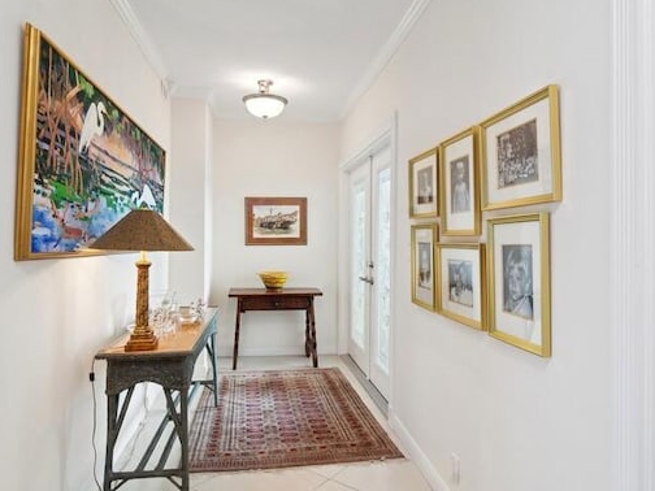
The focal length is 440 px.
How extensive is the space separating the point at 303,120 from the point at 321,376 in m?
2.77

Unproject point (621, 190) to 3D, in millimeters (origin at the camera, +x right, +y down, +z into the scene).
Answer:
(727, -137, 1087)

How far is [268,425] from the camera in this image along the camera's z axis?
3107 mm

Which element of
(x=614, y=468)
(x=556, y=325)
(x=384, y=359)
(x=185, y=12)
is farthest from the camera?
(x=384, y=359)

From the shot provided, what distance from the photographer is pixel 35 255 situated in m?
1.58

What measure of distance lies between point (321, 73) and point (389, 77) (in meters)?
0.71

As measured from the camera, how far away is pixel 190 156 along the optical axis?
411 centimetres

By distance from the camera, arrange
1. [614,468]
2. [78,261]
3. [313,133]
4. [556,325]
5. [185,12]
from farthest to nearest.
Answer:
[313,133] → [185,12] → [78,261] → [556,325] → [614,468]

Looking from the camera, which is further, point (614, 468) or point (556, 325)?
point (556, 325)

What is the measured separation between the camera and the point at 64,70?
5.70 feet

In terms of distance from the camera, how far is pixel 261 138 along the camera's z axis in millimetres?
4959

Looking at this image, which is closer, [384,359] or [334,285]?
[384,359]

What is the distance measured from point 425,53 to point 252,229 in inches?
118

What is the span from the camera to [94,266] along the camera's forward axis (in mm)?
2252

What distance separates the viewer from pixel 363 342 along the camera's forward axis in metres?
4.40

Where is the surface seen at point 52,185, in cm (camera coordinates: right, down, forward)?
(-105, -23, 168)

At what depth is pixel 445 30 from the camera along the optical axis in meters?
2.19

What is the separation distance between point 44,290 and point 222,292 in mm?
3168

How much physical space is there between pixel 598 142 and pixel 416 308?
62.7 inches

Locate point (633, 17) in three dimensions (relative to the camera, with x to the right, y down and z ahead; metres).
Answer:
(0.74, -0.55, 1.05)

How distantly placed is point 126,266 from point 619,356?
8.61 ft

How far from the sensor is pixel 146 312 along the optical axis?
7.02 ft

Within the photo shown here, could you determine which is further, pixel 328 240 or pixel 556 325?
pixel 328 240
